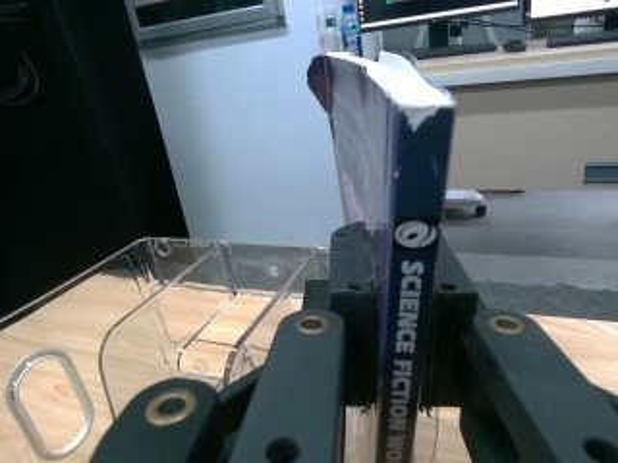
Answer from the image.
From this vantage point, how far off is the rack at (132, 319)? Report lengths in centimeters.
25.7
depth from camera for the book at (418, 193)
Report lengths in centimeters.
5.6
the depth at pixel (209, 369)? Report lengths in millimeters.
402
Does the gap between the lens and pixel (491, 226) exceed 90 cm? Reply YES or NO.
YES
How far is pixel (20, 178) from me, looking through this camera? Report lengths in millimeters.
1429
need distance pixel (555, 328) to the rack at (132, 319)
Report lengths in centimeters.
34.9
